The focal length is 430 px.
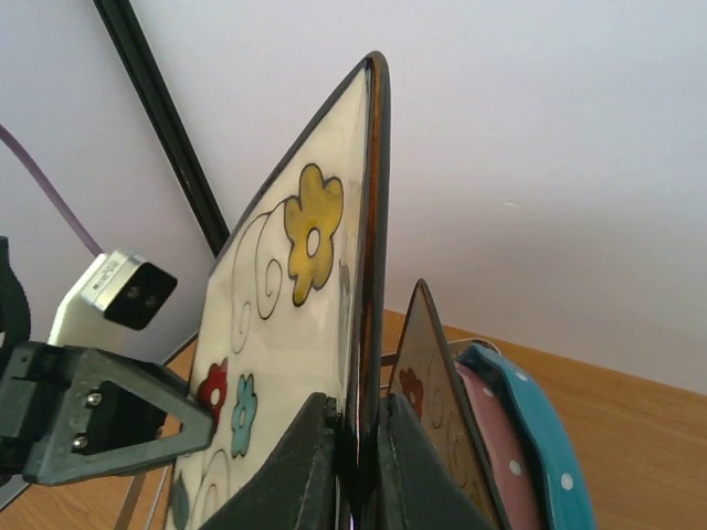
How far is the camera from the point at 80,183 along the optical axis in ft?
1.780

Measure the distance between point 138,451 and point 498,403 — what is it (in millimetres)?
193

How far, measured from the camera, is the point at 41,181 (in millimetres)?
508

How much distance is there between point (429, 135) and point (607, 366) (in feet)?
1.002

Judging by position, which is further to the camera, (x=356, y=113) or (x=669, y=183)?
(x=669, y=183)

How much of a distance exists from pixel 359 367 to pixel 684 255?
369 mm

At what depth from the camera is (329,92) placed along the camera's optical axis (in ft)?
1.445

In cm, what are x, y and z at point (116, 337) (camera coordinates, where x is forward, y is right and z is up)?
(27.1, -15.0, -4.7)

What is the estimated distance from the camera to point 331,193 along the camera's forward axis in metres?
0.135

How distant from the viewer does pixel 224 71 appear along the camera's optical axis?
505 mm

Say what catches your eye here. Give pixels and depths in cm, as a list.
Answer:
- blue white-dotted plate (541,442): 20.8 cm

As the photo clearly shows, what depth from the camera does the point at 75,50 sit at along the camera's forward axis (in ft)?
1.686

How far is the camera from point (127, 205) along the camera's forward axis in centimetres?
59.6

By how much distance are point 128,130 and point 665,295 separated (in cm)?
64.5

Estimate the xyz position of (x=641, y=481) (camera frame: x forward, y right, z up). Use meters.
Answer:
(0.362, 0.244, -0.186)

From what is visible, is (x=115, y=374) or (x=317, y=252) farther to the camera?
(x=115, y=374)

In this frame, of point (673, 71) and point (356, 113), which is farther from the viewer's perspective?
point (673, 71)

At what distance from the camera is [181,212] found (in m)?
0.666
